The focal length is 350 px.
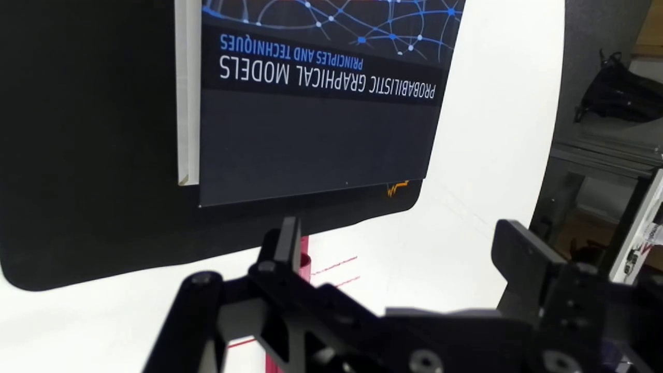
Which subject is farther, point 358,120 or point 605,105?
point 605,105

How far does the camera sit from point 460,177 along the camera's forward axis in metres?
0.469

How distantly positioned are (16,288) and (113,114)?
4.54 inches

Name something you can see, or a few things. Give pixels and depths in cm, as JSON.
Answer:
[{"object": "cover title", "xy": [328, 77], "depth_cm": 22.1}]

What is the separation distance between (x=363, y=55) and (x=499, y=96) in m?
0.304

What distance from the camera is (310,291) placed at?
9.9cm

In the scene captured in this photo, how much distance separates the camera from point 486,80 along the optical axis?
1.401 feet

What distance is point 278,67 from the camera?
19.9cm

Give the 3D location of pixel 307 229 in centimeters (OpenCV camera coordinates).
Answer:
(-1.7, 4.0, 32.7)

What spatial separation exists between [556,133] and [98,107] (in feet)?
9.606

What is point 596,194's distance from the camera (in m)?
3.187

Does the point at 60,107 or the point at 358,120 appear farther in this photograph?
the point at 358,120

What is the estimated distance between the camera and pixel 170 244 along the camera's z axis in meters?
0.252

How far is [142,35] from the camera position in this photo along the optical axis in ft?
0.652

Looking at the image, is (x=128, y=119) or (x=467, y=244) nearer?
(x=128, y=119)

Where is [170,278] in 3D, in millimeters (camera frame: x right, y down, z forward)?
(-115, 69, 262)

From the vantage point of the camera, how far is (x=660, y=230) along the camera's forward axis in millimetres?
1676

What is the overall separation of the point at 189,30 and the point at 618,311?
232mm
